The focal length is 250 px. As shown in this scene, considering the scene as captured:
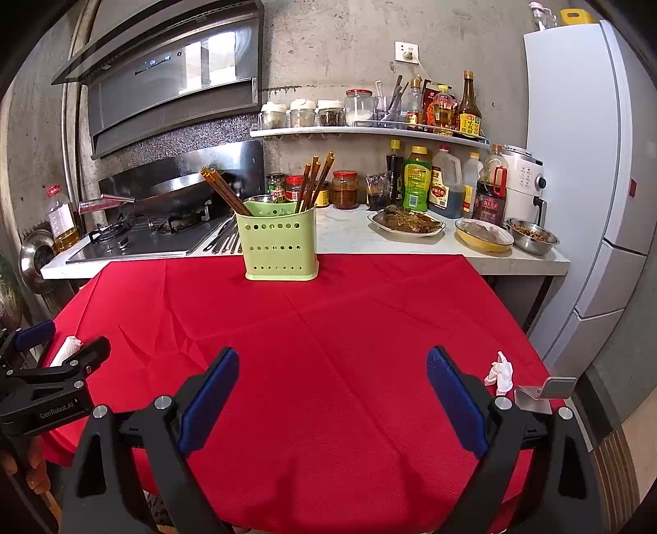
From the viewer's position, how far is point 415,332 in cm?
35.7

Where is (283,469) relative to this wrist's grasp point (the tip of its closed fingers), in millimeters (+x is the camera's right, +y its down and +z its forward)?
(-48, 148, 64)

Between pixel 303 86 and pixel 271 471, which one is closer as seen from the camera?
pixel 271 471

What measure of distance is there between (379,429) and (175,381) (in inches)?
10.33

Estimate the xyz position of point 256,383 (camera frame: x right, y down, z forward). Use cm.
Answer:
(-9.2, 12.5, 28.4)

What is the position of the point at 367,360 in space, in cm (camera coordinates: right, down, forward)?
(4.7, 10.3, 31.7)

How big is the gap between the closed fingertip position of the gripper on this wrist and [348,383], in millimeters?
181

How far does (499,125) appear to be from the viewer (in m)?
0.716

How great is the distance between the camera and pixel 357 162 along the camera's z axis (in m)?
0.857

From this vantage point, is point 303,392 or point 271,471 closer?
point 271,471

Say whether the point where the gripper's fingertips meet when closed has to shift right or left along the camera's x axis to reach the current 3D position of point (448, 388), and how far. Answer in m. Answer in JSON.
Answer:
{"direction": "right", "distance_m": 0.045}

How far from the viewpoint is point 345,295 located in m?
0.436

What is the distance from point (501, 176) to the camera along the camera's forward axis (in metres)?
0.628

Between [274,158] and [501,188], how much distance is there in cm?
80.3

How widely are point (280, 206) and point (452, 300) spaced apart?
0.373m

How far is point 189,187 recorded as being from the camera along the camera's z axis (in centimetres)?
60.5

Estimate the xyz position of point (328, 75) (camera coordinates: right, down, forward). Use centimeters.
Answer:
(-1.2, -72.2, 67.3)

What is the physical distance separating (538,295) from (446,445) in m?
0.823

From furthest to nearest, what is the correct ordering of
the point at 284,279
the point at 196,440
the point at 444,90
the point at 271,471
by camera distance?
the point at 444,90 → the point at 284,279 → the point at 271,471 → the point at 196,440

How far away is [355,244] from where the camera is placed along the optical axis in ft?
2.046

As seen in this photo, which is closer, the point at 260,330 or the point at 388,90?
the point at 260,330

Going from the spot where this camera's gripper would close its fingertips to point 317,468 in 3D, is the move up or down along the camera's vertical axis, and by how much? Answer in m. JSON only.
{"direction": "down", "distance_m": 0.145}

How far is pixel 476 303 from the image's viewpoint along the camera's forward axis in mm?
406

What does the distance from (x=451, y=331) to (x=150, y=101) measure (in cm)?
123.4

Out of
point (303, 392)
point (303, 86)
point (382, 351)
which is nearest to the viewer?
point (303, 392)

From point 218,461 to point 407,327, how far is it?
12.20 inches

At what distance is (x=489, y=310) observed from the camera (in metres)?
0.388
